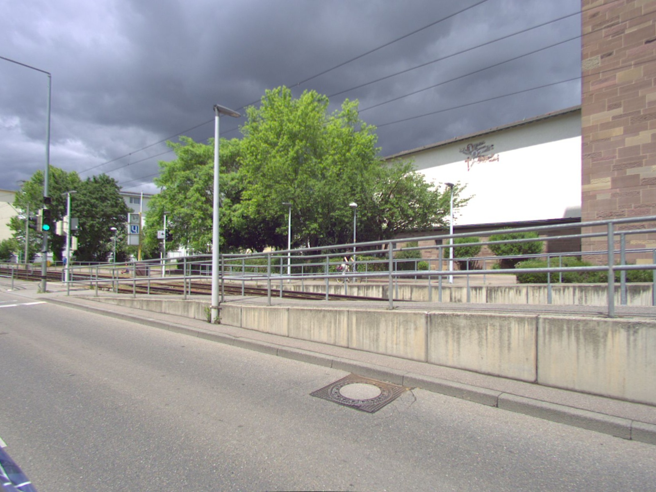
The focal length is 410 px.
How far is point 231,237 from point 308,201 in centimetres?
1226

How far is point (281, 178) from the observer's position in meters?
23.4

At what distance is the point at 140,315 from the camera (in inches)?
372

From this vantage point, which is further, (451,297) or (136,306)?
(451,297)

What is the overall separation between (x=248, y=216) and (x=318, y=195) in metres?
6.10

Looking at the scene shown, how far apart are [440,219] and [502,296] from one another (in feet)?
42.2

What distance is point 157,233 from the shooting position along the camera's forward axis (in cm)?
2617

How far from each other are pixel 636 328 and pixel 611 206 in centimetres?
1735

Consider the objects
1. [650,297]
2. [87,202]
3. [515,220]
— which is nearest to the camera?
[650,297]

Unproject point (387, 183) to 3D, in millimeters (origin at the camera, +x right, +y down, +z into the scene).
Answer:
(3266, -3350, 22804)

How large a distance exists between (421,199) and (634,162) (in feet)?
30.0

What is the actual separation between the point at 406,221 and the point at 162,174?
18585mm

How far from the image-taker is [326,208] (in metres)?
22.9

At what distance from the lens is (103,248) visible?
50246 mm

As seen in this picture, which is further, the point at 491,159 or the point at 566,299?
the point at 491,159

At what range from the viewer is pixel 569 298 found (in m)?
11.9

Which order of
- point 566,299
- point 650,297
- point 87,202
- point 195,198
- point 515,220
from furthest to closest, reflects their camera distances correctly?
point 87,202
point 515,220
point 195,198
point 566,299
point 650,297

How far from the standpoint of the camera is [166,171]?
29.1m

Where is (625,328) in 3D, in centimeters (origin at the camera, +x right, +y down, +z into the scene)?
(264, 71, 374)

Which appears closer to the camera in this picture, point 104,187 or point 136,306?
point 136,306

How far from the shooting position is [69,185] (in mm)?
52121

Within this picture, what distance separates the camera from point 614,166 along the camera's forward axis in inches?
711

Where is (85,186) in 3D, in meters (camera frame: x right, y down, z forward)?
(-31.48, -7.53, 51.94)
